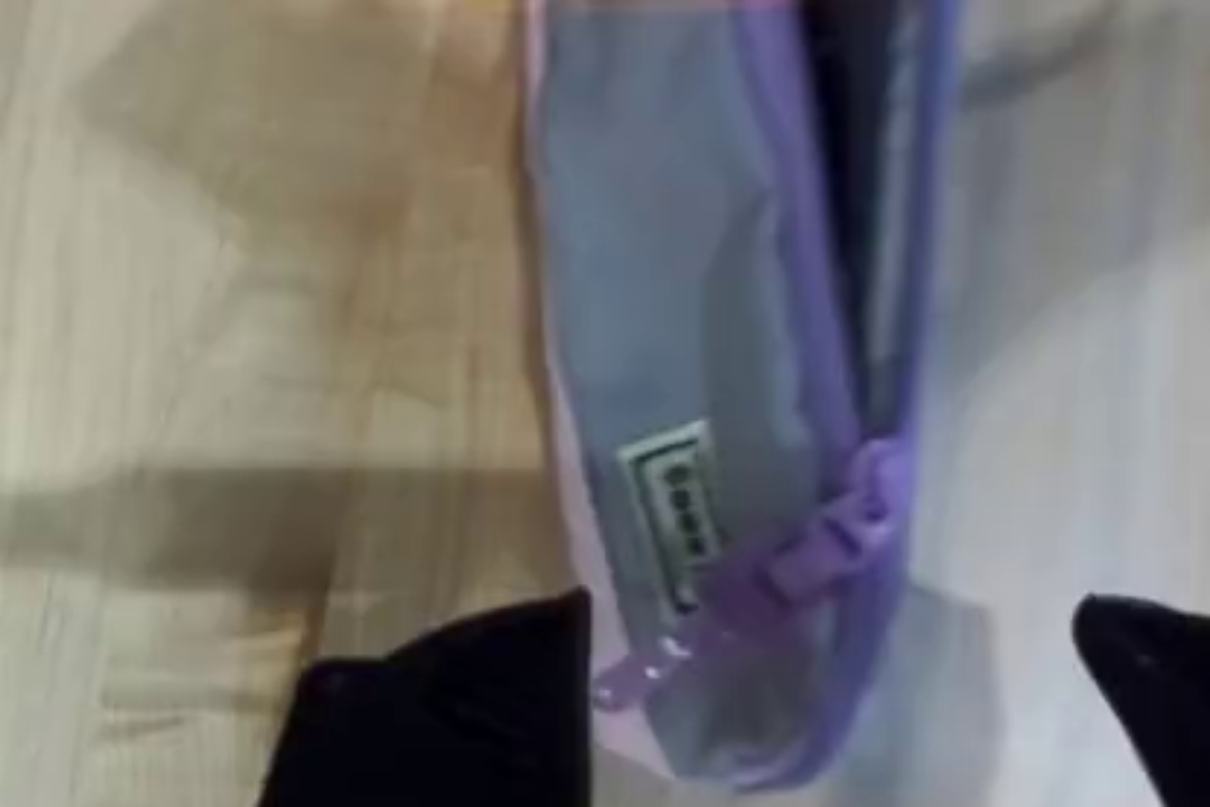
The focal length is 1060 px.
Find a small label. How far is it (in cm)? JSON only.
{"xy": [667, 463], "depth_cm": 21.8}
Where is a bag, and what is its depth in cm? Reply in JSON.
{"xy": [752, 586], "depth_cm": 20.4}
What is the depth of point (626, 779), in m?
0.268
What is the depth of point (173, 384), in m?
0.249
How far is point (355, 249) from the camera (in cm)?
25.8
